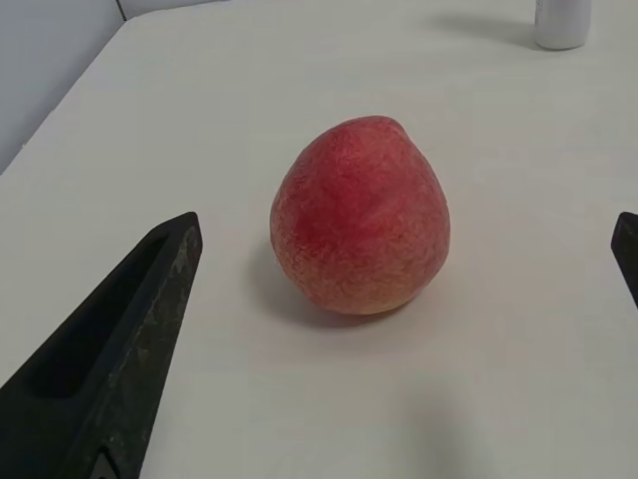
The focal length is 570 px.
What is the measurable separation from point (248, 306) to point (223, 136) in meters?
0.16

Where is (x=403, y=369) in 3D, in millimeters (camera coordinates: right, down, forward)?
(33, 50, 216)

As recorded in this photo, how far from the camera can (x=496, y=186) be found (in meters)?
0.29

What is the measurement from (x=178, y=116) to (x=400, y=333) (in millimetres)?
262

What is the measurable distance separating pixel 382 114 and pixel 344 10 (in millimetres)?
207

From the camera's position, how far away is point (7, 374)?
0.831 feet

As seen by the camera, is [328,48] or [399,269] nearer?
[399,269]

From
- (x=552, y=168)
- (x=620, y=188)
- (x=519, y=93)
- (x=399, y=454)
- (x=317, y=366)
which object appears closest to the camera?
(x=399, y=454)

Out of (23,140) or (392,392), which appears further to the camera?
(23,140)

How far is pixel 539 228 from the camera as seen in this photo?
10.26 inches

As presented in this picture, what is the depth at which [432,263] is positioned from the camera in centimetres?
21.6

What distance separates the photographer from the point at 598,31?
40.9cm

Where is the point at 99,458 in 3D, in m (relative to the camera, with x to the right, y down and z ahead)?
(-0.029, 0.029, 0.076)

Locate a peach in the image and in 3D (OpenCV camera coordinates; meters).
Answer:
[361, 216], at (0.016, -0.008, 0.199)

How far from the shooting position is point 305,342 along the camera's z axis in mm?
236

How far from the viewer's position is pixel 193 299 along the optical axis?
0.27 m

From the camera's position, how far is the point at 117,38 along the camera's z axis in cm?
57.3

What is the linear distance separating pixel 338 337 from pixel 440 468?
2.72 inches
